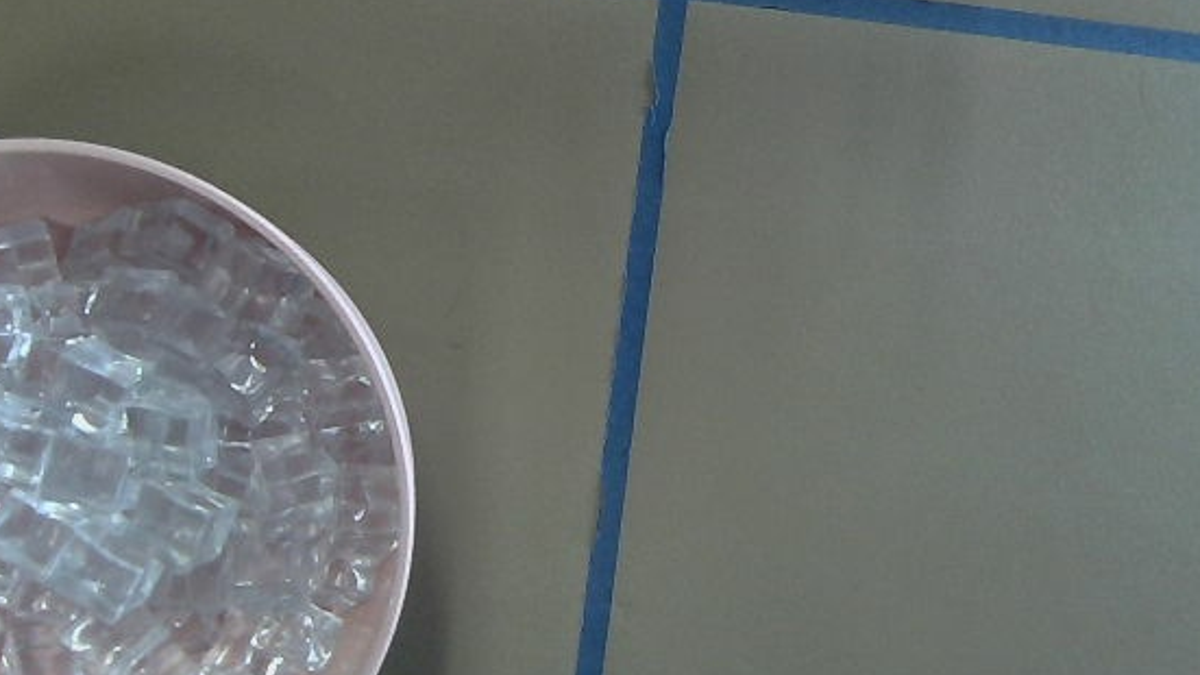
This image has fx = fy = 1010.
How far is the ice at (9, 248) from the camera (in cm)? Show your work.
Real size ≈ 1.8 cm
Edge pixels: (5, 226), (15, 282)
Size in the image = √((15 − 5)² + (282 − 226)²) = 57 px
Depth = focal length × real size / size in the image = 1010 × 1.8 / 57 = 31.9 cm
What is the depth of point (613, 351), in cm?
36.7
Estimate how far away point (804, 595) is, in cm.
37.2
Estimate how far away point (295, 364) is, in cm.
31.2
